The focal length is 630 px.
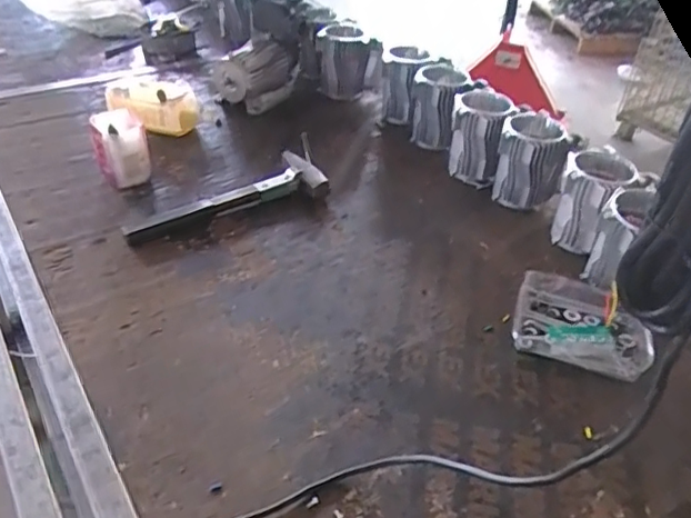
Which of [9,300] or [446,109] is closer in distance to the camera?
[446,109]

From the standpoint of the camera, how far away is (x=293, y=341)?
0.823m

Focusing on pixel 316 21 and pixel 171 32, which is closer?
pixel 316 21

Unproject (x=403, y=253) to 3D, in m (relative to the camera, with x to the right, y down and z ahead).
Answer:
(0.091, -0.008, 0.991)

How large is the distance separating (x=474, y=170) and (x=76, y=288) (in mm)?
672

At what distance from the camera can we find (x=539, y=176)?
3.329 ft

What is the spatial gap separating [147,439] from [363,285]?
36.5 cm

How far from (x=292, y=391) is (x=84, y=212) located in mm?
489

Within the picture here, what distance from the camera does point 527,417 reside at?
0.751 m

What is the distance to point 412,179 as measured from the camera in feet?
3.756

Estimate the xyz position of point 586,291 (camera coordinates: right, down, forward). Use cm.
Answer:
(34.5, 4.7, 90.7)

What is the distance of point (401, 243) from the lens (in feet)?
3.319

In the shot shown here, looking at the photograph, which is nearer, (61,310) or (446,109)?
(61,310)

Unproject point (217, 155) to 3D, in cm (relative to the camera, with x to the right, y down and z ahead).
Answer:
(-23.3, -18.9, 114.9)

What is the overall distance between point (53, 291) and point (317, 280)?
1.215 feet

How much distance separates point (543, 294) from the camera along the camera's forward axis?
0.896 metres

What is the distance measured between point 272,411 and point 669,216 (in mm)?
514

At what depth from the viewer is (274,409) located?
2.445 ft

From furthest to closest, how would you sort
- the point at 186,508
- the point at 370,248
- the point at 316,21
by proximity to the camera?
the point at 316,21
the point at 370,248
the point at 186,508

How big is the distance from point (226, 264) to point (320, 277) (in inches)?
5.71

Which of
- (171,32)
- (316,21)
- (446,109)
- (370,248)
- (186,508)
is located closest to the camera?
(186,508)

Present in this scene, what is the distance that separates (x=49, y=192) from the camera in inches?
40.90

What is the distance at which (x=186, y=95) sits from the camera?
45.93 inches
